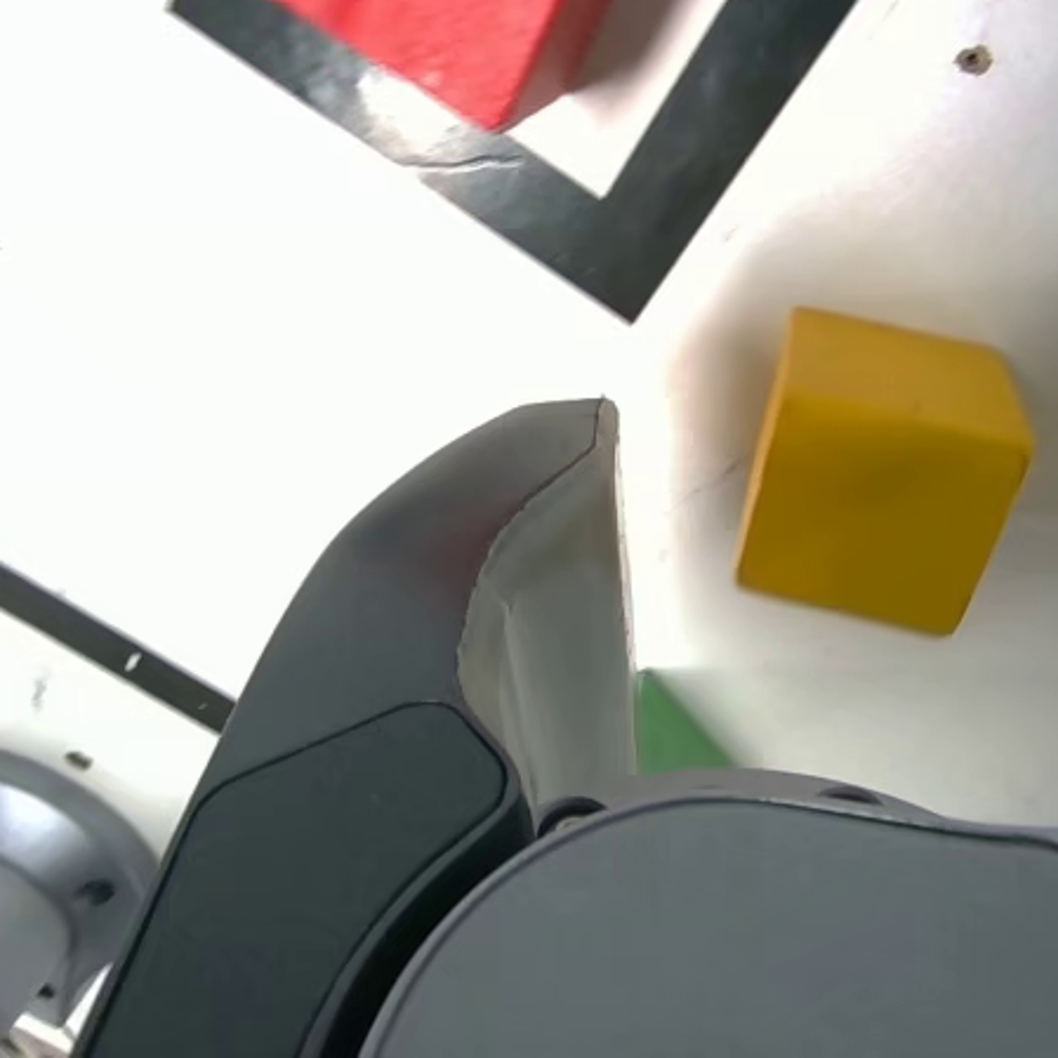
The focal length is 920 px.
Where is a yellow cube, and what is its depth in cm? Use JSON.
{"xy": [898, 444], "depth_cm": 14.4}
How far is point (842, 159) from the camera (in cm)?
16.2
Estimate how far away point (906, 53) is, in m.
0.152
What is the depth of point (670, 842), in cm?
6.0
